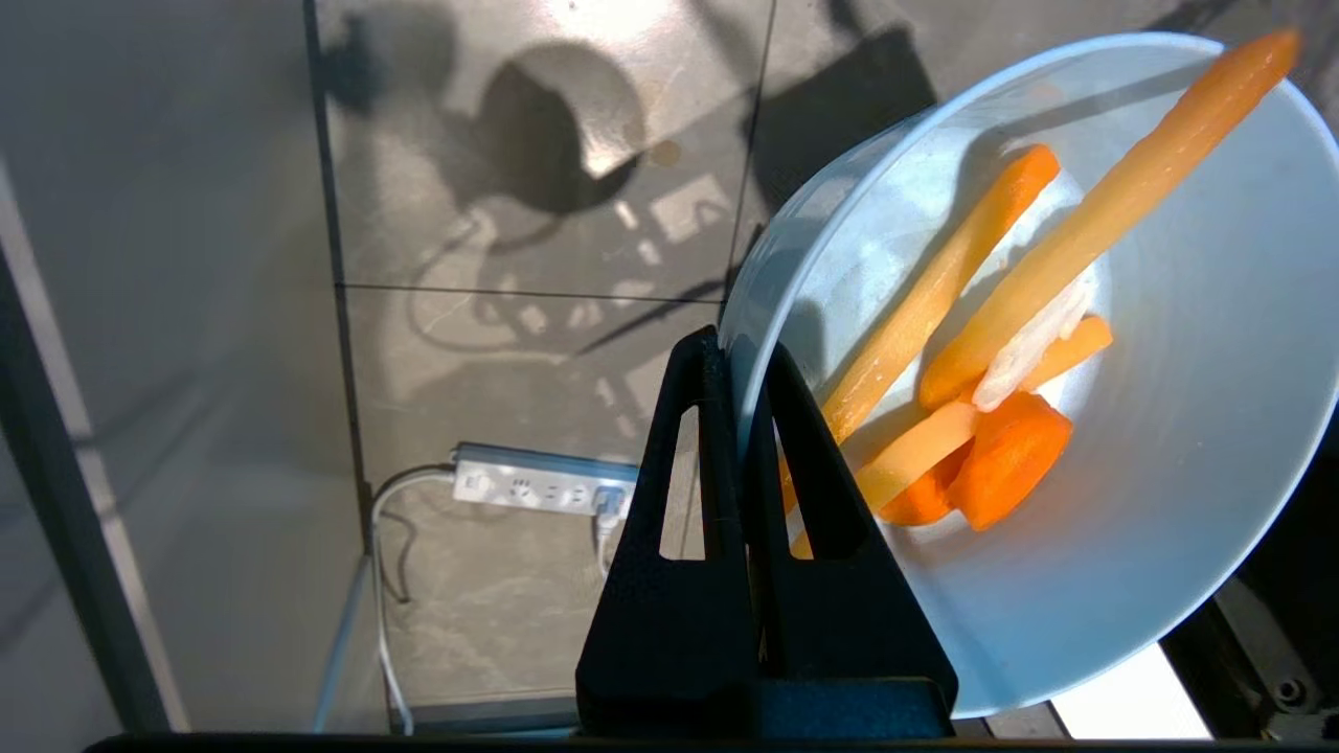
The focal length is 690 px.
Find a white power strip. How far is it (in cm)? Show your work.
Pixel: (508, 477)
Endpoints: (541, 509), (547, 453)
Span in pixels = √((547 − 541)² + (509 − 453)²) = 56 px
True span ≈ 6.3 cm
Depth = focal length × true span / span in pixels = 690 × 6.3 / 56 = 77.6 cm
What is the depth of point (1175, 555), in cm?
14.1
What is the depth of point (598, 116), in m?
0.607
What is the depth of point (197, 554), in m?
0.333
